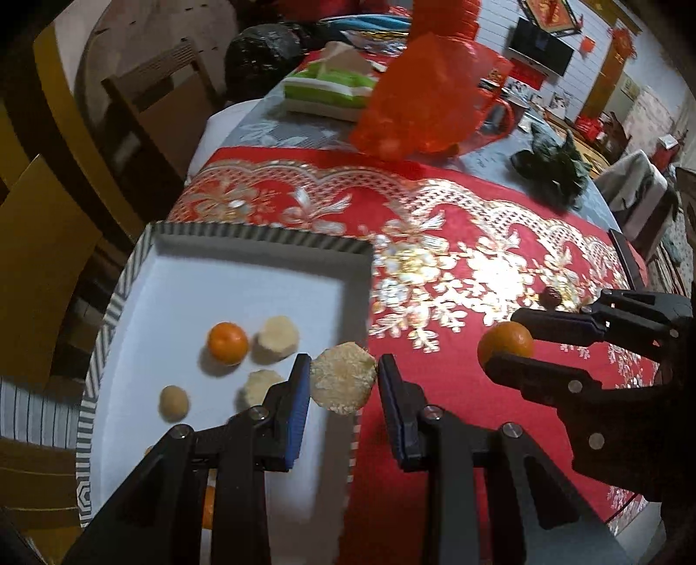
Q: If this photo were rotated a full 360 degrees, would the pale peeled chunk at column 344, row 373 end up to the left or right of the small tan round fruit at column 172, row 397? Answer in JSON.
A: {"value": "right"}
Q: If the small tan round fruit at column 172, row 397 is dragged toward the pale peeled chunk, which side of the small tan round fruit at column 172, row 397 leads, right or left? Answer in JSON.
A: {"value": "right"}
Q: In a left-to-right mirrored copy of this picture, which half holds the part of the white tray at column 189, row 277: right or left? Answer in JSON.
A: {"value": "right"}
